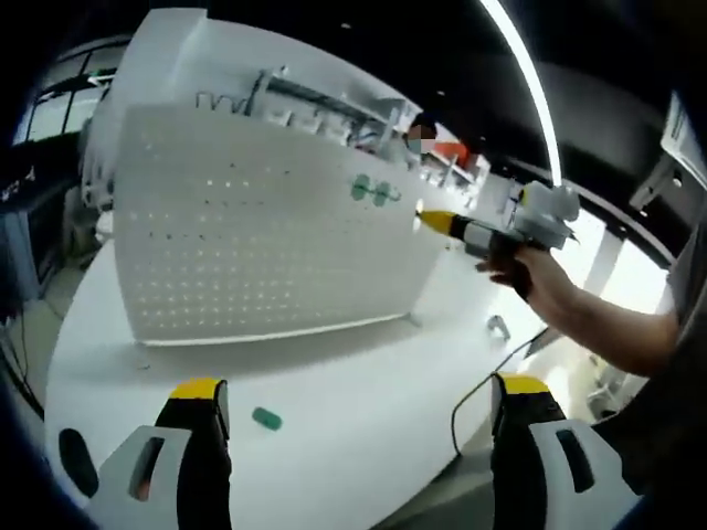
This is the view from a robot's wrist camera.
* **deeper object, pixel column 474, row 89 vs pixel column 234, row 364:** Pixel column 474, row 89
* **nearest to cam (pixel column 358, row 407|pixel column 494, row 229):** Pixel column 494, row 229
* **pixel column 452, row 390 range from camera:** 45 centimeters
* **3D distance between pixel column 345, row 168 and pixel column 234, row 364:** 37 centimeters
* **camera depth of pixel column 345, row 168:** 34 centimeters
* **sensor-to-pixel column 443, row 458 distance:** 28 centimeters
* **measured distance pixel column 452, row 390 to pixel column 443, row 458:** 19 centimeters
